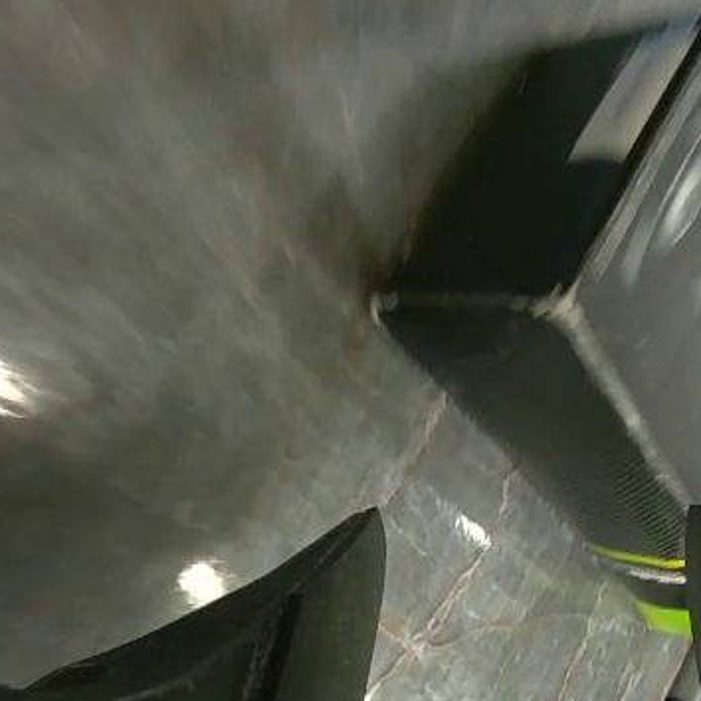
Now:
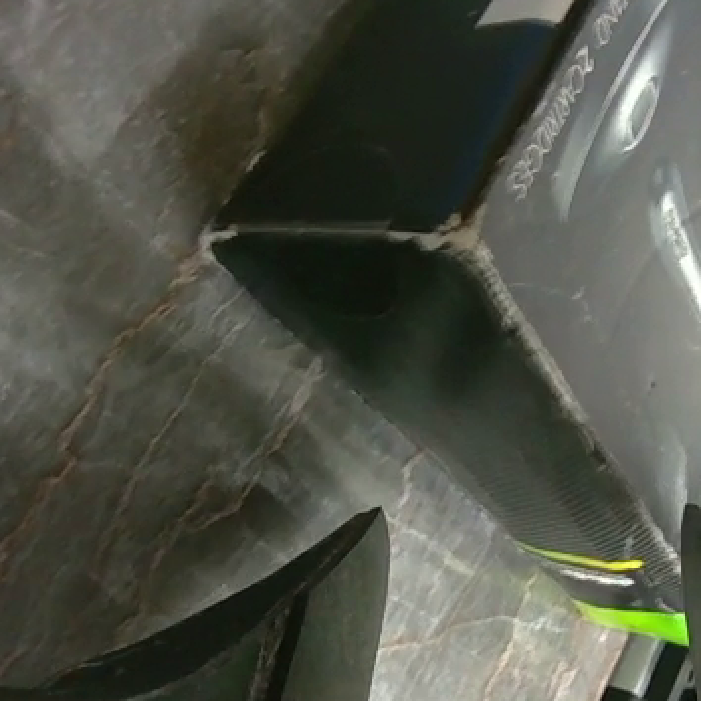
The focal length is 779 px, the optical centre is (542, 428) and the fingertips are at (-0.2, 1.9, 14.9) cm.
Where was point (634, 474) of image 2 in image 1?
[687, 485]
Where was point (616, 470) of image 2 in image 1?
[672, 479]
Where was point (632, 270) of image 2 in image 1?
[684, 325]
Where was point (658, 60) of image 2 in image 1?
[700, 173]
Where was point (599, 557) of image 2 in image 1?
[659, 555]
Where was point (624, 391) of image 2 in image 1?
[680, 418]
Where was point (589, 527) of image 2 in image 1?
[650, 527]
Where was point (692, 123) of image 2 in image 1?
out of view
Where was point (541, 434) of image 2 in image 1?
[612, 449]
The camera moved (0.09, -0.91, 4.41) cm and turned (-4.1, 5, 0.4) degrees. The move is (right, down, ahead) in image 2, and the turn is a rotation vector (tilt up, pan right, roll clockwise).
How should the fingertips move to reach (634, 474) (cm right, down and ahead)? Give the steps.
Same point in image 1: (687, 485)
Lens distortion: small
With the camera's turn undone = (687, 485) rotated by (4.1, -5, -0.4) degrees = (617, 428)
Disparity in y = 428 - 474 = -46 px
Pixels from centre = 428 - 428 = 0 px
Depth = (focal length * move down - pixels from centre * move ahead) / disparity = (779 * (-0.91) - 0 * 4.41) / (-46) = (-708.89 - 0) / (-46) = -708.89 / (-46) = 15.4 cm
Right of the camera = (x - centre x) * depth / focal length = (634 - 542) * 15.4 / 779 = 1.8 cm
Down from the camera = (y - centre y) * depth / focal length = (474 - 428) * 15.4 / 779 = 0.9 cm
From the fingertips = (right, down, depth) - fingertips = (1.8, 0.9, 15.4) - (-0.2, 1.9, 14.9) = (2.0, -1.0, 0.5) cm
Between the fingers? maybe
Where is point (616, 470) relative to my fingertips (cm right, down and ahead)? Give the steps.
Same point in image 1: (672, 479)
Lens distortion: small
With the camera's turn undone = (672, 479) rotated by (4.1, -5, -0.4) degrees = (603, 422)
Disparity in y = 422 - 470 = -48 px
Pixels from centre = 422 - 428 = -6 px
Depth = (focal length * move down - pixels from centre * move ahead) / disparity = (779 * (-0.91) - (-6) * 4.41) / (-48) = (-708.89 - (-26.46)) / (-48) = -682.43 / (-48) = 14.2 cm
Right of the camera = (x - centre x) * depth / focal length = (616 - 542) * 14.2 / 779 = 1.3 cm
Down from the camera = (y - centre y) * depth / focal length = (470 - 428) * 14.2 / 779 = 0.8 cm
From the fingertips = (right, down, depth) - fingertips = (1.3, 0.8, 14.2) - (-0.2, 1.9, 14.9) = (1.5, -1.1, -0.7) cm
Between the fingers? maybe
